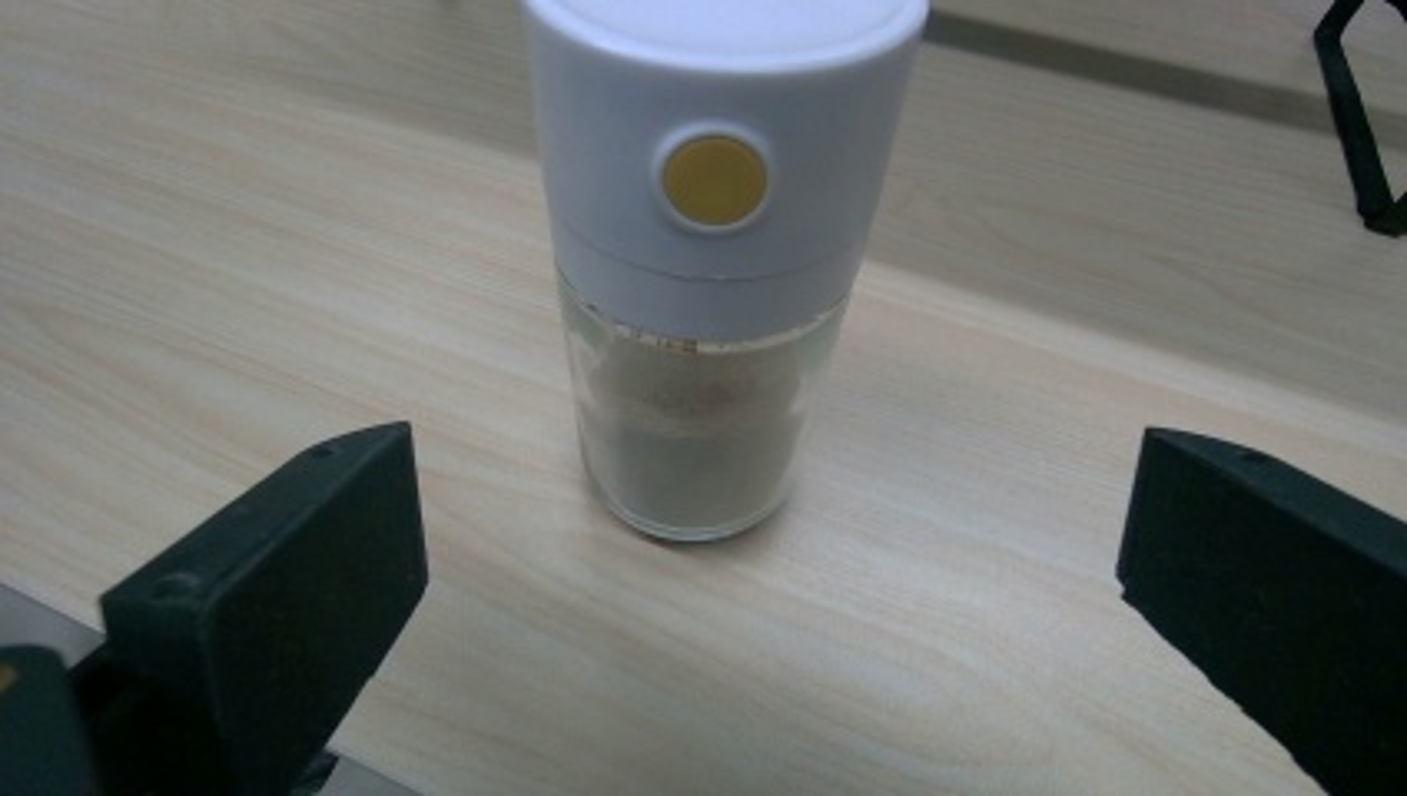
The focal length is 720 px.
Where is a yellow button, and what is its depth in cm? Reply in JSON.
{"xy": [721, 184], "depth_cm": 9.7}
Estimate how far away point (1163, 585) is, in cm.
8.3
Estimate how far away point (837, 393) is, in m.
0.218
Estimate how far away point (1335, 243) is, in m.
0.281
